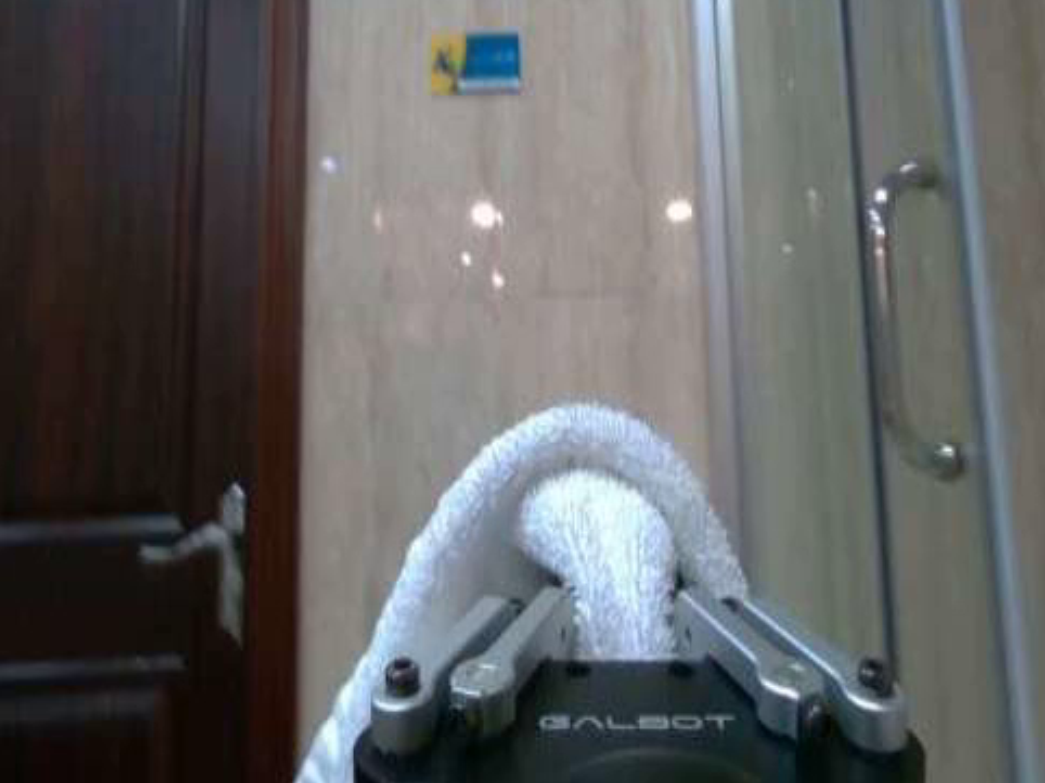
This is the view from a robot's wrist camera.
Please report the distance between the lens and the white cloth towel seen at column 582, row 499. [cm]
Maybe 18.7 centimeters.

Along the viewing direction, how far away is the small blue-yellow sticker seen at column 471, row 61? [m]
Maybe 0.942 meters.

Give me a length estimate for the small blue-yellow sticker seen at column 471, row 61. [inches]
It's 4.6 inches long.

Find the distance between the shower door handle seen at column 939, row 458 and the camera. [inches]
Its depth is about 18.0 inches.

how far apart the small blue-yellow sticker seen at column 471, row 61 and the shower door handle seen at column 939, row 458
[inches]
My estimate is 27.5 inches.

